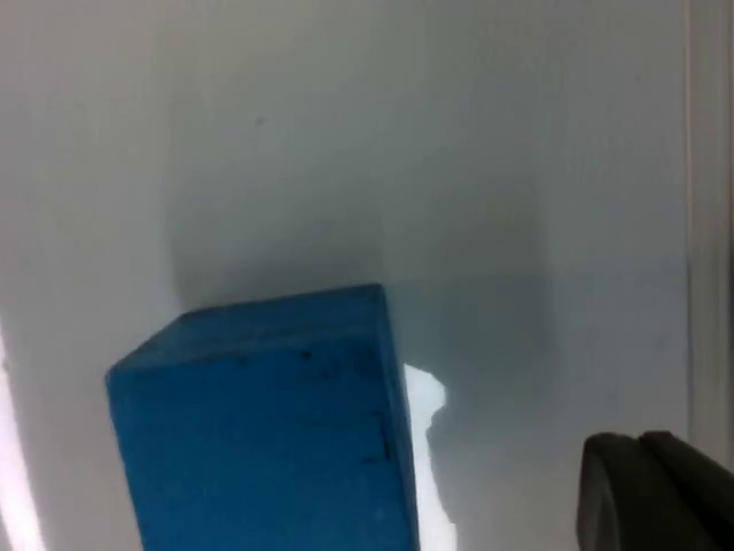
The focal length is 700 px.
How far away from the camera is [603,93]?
15.6cm

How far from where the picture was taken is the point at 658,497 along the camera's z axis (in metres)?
0.094

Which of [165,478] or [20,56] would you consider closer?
[165,478]

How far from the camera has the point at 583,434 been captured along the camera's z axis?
0.559ft

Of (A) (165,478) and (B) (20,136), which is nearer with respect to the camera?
(A) (165,478)

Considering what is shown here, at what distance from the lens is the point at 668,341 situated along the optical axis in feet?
0.539

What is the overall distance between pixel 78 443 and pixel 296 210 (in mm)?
84

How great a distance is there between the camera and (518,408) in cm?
17.0

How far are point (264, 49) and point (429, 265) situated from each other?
0.205ft

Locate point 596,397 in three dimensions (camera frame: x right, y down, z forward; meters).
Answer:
(0.055, 0.024, 0.168)

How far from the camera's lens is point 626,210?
0.160 metres

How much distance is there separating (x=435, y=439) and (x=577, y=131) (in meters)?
0.080

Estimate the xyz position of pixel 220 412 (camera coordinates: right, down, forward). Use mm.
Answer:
(-25, 20, 122)

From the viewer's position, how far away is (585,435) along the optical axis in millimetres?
170

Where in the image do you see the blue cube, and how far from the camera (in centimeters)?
(268, 425), 12.2 centimeters

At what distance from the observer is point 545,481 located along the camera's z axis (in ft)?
0.568

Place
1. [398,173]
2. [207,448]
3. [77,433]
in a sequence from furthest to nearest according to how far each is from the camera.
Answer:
[77,433] → [398,173] → [207,448]

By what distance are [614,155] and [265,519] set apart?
10.7 centimetres
